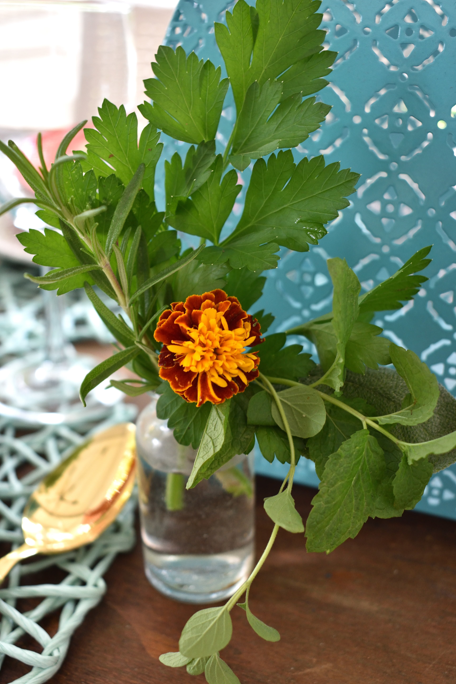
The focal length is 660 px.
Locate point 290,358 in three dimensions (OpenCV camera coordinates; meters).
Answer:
(0.03, 0.01, 0.28)

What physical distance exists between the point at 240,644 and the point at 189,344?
0.16 m

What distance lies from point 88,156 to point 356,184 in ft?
0.37

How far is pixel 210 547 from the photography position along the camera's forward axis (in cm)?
32

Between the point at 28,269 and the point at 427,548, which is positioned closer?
the point at 427,548

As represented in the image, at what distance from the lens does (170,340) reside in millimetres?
236

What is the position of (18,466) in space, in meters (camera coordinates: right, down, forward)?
(-0.13, 0.08, 0.42)

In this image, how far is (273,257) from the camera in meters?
0.26

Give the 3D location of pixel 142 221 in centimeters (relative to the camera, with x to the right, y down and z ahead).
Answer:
(-3, -5, 27)

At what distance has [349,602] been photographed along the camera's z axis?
32 centimetres

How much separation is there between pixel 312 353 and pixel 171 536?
0.39ft

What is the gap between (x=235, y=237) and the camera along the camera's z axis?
0.27 metres

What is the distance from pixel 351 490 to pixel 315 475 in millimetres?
161

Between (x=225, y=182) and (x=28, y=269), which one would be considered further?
(x=28, y=269)

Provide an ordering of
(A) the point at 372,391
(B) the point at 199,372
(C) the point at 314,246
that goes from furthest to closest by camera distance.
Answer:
(C) the point at 314,246 → (A) the point at 372,391 → (B) the point at 199,372

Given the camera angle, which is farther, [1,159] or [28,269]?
[28,269]

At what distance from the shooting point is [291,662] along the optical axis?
0.29 m

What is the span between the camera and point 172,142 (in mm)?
362

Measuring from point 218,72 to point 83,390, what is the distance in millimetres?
132

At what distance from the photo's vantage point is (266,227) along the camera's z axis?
0.27 meters

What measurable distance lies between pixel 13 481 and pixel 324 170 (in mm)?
263

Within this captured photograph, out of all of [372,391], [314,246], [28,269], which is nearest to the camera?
[372,391]

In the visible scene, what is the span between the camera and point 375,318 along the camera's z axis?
35 centimetres
